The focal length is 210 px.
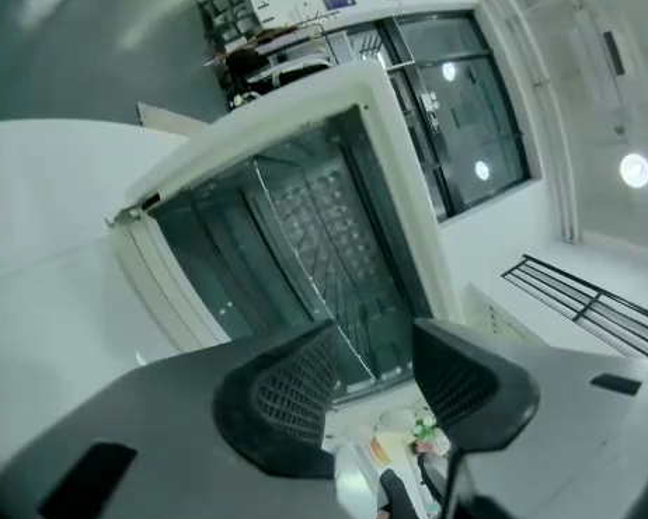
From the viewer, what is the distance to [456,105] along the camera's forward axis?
88.80 inches

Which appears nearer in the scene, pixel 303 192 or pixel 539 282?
pixel 303 192

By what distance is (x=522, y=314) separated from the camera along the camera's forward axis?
203.5cm

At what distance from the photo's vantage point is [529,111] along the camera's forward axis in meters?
1.835

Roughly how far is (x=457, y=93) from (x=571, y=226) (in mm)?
3324

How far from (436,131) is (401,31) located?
1.712 meters

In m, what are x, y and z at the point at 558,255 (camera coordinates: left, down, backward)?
(-4.035, 0.149, -2.325)

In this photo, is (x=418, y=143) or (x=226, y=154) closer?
(x=226, y=154)

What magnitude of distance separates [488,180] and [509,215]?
70.8 centimetres

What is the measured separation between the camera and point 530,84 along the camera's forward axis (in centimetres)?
162.6

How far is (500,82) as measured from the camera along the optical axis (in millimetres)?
1951

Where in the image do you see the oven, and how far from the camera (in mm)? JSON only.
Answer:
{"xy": [274, 131], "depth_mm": 131}

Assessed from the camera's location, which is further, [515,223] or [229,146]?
[515,223]

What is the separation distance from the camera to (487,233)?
2.723 meters

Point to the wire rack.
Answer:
(321, 229)

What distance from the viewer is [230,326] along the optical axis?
0.244 m

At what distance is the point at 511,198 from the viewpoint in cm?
246.3

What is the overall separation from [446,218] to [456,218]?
0.191 m

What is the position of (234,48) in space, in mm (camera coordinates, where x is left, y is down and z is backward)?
(1297, -2507, -1852)
